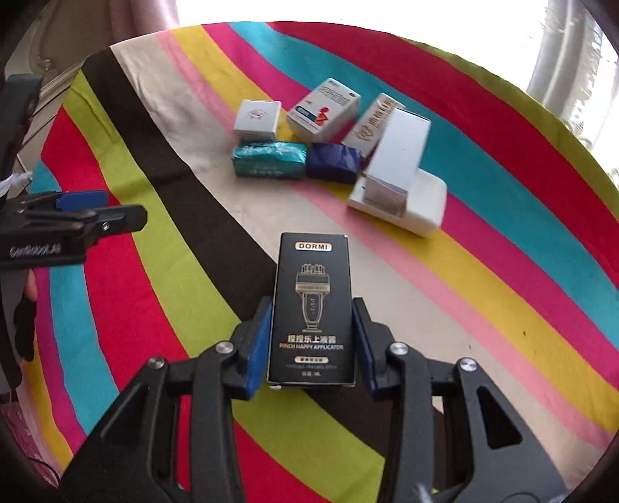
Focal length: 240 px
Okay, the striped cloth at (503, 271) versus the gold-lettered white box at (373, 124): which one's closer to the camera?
The striped cloth.
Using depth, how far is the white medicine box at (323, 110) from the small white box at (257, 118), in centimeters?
~6.1 cm.
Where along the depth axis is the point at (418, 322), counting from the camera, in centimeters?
~13.6 cm.
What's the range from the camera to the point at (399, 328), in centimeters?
~13.4 cm.
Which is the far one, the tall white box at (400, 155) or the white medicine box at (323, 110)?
The white medicine box.
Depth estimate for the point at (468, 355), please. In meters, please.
~0.121 m.
